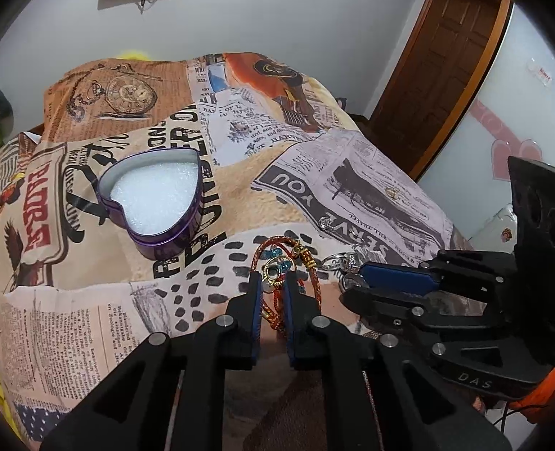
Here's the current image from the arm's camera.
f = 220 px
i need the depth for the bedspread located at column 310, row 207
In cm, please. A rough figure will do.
19 centimeters

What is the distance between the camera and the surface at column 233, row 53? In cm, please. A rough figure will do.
56 centimeters

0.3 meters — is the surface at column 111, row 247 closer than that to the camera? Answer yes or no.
yes

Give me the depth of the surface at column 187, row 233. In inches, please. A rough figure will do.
6 inches

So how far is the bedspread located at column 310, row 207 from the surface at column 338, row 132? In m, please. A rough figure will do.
0.24 meters

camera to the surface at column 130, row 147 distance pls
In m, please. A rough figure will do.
0.20 meters

